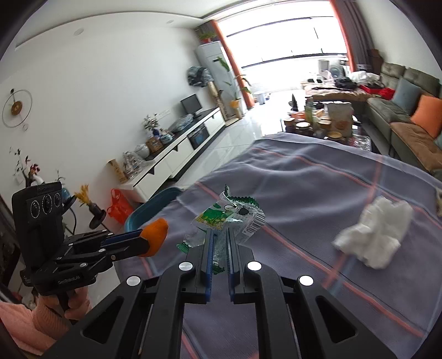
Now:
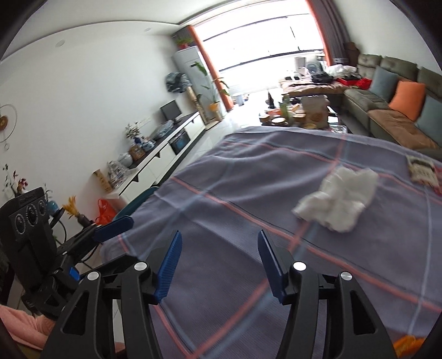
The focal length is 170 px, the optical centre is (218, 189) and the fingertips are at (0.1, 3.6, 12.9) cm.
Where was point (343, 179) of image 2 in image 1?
[383, 212]
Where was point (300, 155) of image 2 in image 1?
[339, 175]
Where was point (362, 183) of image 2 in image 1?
[398, 217]
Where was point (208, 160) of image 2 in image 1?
[239, 168]
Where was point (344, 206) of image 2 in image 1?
[381, 242]
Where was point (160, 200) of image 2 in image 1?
[184, 208]
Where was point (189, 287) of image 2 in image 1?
[217, 314]
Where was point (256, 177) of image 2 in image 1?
[294, 196]
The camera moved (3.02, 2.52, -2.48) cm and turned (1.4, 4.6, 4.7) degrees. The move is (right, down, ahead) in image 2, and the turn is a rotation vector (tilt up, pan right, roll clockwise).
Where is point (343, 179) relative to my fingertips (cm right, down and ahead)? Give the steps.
Match in image 1: (383, 212)
Lens distortion: too large to triangulate
Depth by eye ≈ 15.9 cm
Right of the camera ≈ 14.7 cm
Down from the camera ≈ -1.1 cm
Offset = (right, down, depth) - fingertips = (14.7, -1.1, 15.9) - (0.1, 3.6, 12.9) = (14.6, -4.7, 3.0) cm
Between the fingers? no
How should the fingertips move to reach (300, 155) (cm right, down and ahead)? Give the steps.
Match in image 1: (339, 175)
Lens distortion: too large to triangulate
Depth by eye ≈ 24.6 cm
Right of the camera ≈ 13.2 cm
Down from the camera ≈ -5.6 cm
Offset = (right, down, depth) - fingertips = (13.2, -5.6, 24.6) - (0.1, 3.6, 12.9) = (13.1, -9.2, 11.7) cm
Between the fingers? no
